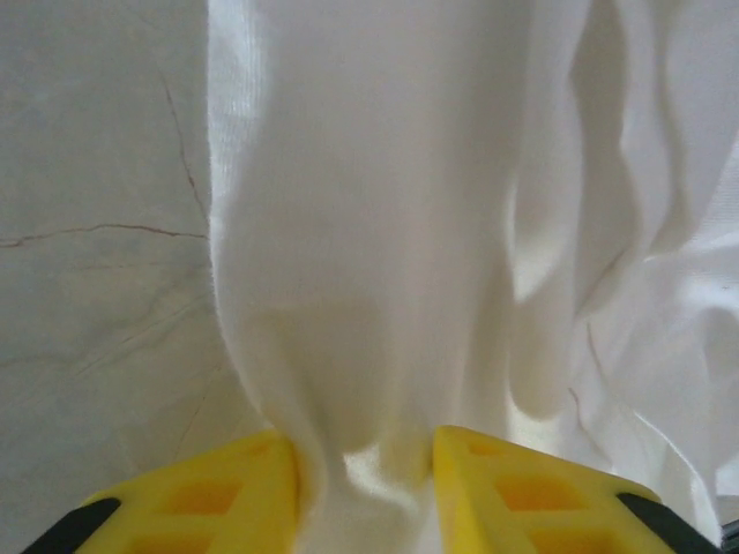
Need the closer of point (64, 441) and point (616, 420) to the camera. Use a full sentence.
Between point (64, 441) and point (616, 420), the one that comes first in depth is point (64, 441).
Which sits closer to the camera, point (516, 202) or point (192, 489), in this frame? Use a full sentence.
Of point (192, 489) and point (516, 202), the one nearer the lens is point (192, 489).
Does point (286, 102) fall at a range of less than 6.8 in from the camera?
Yes.
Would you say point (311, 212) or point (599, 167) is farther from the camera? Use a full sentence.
In this photo, of point (311, 212) and point (599, 167), the more distant one is point (599, 167).
